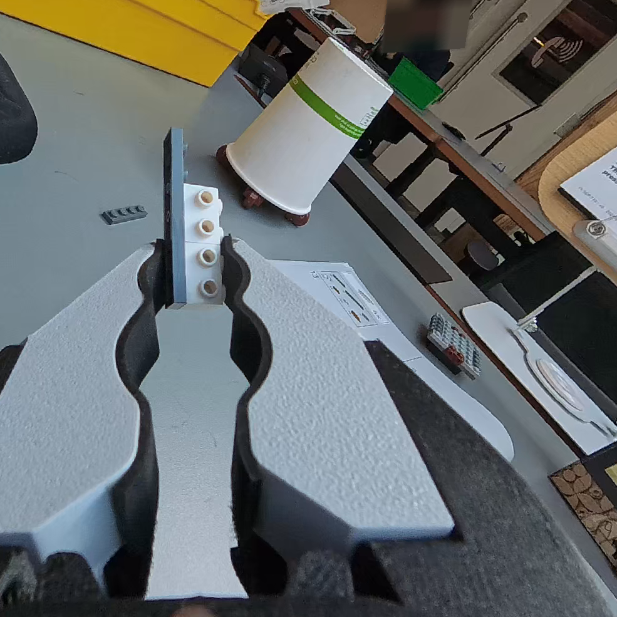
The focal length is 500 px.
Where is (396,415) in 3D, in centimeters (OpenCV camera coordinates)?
(1.2, 1.7, 8.5)

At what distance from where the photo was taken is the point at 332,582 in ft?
0.201

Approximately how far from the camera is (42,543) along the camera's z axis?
0.192 feet

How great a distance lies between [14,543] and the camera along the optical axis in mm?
58

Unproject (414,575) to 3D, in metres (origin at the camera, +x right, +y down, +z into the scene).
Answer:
(0.011, 0.031, 0.065)

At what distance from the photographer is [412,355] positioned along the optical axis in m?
0.411

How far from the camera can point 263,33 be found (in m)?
2.337

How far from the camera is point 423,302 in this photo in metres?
0.529

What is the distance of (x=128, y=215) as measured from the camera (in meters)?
0.271

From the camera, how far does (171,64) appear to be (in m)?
0.480

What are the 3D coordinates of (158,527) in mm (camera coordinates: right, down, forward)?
(-53, 75, 169)

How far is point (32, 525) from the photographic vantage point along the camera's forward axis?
0.059 metres
